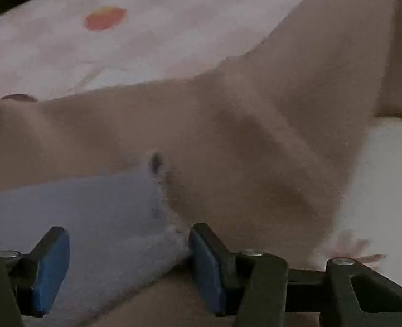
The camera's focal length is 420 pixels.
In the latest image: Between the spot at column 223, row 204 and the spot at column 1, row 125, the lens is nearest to the spot at column 223, row 204.
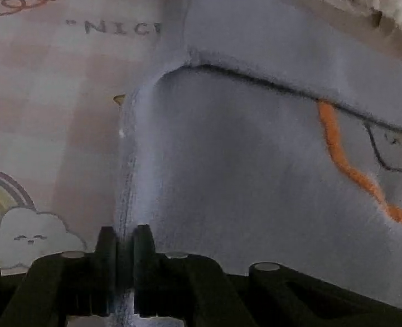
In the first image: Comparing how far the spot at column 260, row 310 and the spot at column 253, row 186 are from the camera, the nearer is the spot at column 260, row 310.
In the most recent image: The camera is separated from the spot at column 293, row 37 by 31.5 cm.
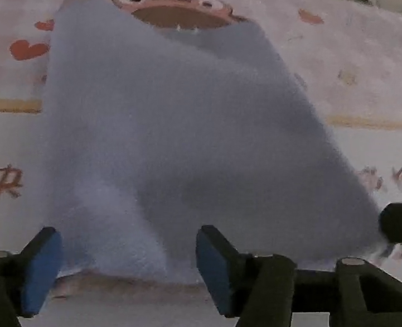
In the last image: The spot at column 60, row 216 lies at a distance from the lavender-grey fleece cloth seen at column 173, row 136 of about 7.4 cm.
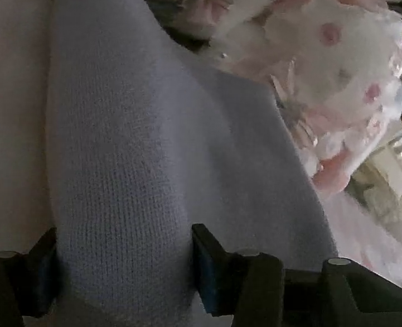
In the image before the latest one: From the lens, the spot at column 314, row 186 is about 21.5 cm away.
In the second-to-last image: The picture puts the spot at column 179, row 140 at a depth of 21.8 cm.
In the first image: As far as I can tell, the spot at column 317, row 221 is 17.2 cm from the camera.
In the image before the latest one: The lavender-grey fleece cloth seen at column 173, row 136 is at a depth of 21.9 cm.
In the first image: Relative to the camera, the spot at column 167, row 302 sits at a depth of 16.1 cm.
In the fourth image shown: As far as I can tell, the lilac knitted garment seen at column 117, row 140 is 13.0 cm from the camera.
